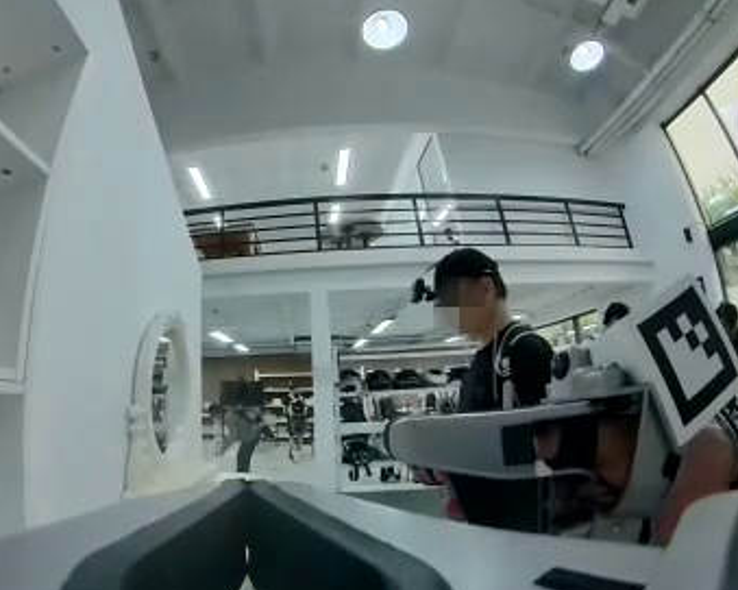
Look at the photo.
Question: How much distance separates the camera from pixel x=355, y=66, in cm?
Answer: Roughly 471.6 centimetres from the viewpoint.

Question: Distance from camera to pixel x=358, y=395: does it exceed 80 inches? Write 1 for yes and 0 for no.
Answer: 1

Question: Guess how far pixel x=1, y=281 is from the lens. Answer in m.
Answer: 0.250 metres from the camera.

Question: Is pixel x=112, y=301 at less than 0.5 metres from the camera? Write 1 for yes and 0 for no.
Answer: 0

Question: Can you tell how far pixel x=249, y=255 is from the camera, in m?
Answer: Looks like 3.691 metres.

